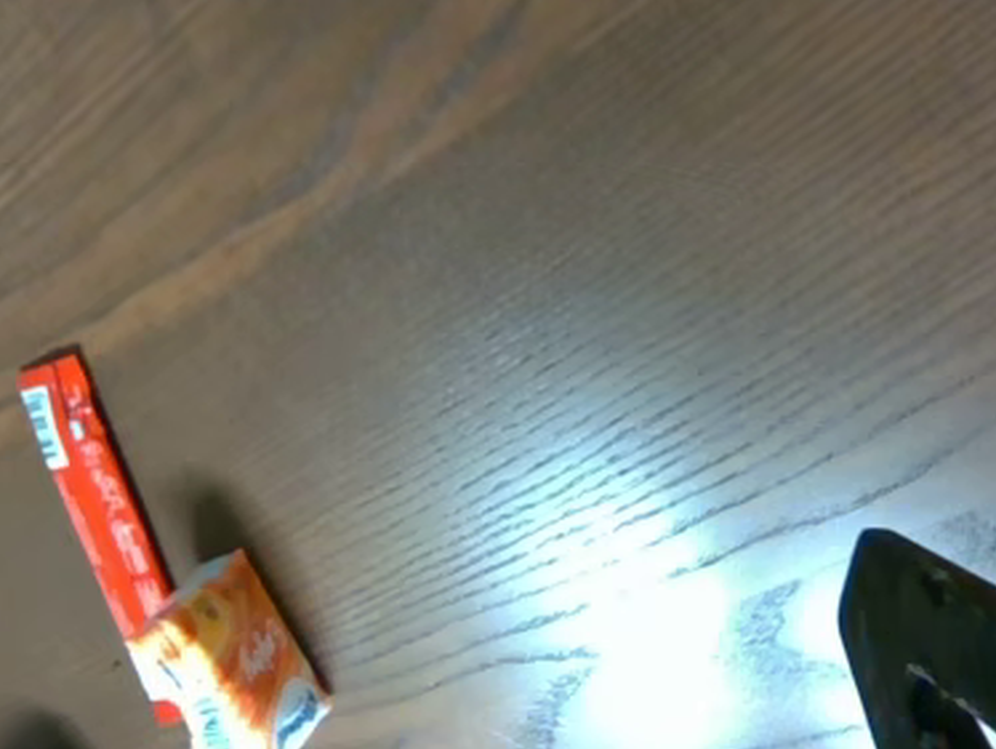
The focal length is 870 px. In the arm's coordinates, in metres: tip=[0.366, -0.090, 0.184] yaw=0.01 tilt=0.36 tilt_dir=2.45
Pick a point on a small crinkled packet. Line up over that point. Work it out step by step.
Small crinkled packet: at (219, 659)
Where the gripper would land: (564, 292)
Offset right in the picture ~ -0.107 m
Offset up in the picture ~ -0.128 m
Picture right, in the arm's axes = (cos(yaw), sin(yaw)) = (cos(0.01), sin(0.01)) = (1.000, 0.010)
Picture up, in the arm's axes = (-sin(yaw), cos(yaw)) = (-0.010, 1.000)
Move = offset right * picture right + offset up * picture up = -0.107 * (1.000, 0.010) + (-0.128) * (-0.010, 1.000) = (-0.106, -0.129) m
Target = tip + move = (0.366, -0.090) + (-0.106, -0.129) = (0.260, -0.219) m
Distance to move = sqrt((-0.106)**2 + (-0.129)**2) = 0.167 m
Lined up before the move (within 0.02 m)? 0.167 >= 0.02, so no
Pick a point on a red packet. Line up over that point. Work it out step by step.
Red packet: at (59, 395)
Where the gripper would land: (564, 292)
Offset right in the picture ~ -0.192 m
Offset up in the picture ~ -0.052 m
Picture right, in the arm's axes = (cos(yaw), sin(yaw)) = (cos(0.01), sin(0.01)) = (1.000, 0.010)
Picture up, in the arm's axes = (-sin(yaw), cos(yaw)) = (-0.010, 1.000)
Move = offset right * picture right + offset up * picture up = -0.192 * (1.000, 0.010) + (-0.052) * (-0.010, 1.000) = (-0.191, -0.054) m
Target = tip + move = (0.366, -0.090) + (-0.191, -0.054) = (0.175, -0.144) m
Distance to move = sqrt((-0.191)**2 + (-0.054)**2) = 0.198 m
Lined up before the move (within 0.02 m)? 0.198 >= 0.02, so no
